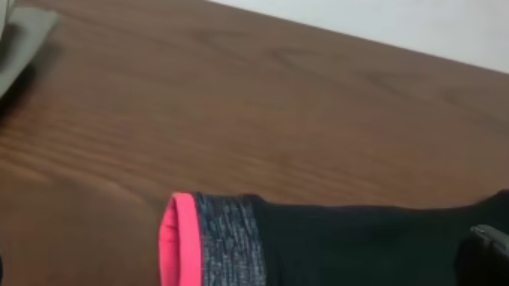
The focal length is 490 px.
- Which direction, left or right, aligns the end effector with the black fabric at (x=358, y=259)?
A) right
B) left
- A) right
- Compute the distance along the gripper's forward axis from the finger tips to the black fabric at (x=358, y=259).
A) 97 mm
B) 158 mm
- B) 158 mm
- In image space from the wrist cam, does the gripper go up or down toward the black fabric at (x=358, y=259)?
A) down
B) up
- A) down
